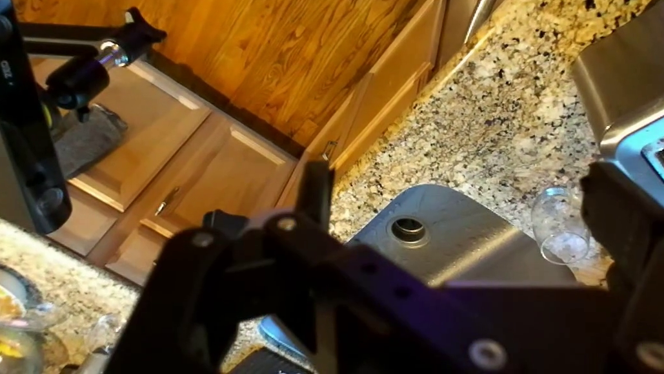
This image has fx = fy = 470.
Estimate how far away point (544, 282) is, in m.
0.974
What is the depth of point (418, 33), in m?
1.264
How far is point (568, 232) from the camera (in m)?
0.790
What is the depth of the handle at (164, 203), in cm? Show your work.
Actual size ≈ 12.1 cm
Edges: (155, 215), (178, 186)
Size in pixels = √((178 − 155)² + (215 − 186)²) = 37 px
Depth = focal length × actual size ÷ size in pixels = 470 × 12.1 ÷ 37 = 153.7 cm
